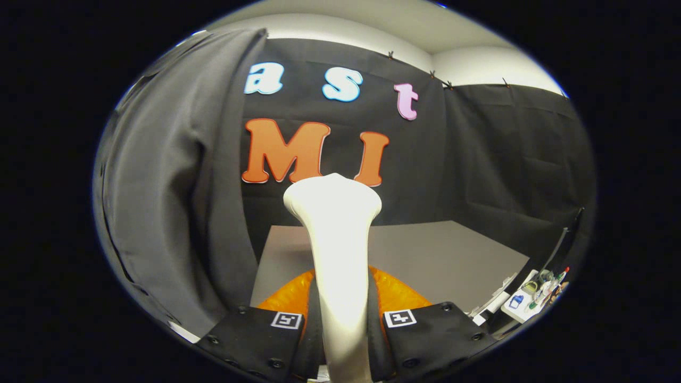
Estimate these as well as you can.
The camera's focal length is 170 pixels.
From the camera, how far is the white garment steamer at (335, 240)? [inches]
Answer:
4.6 in
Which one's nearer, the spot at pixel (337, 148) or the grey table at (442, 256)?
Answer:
the grey table at (442, 256)
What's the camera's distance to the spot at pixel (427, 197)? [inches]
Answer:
39.9 in
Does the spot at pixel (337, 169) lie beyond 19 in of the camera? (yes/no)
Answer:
yes
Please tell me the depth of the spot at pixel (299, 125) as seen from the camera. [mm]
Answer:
689 mm
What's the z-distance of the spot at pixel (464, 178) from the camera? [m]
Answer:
0.920 m
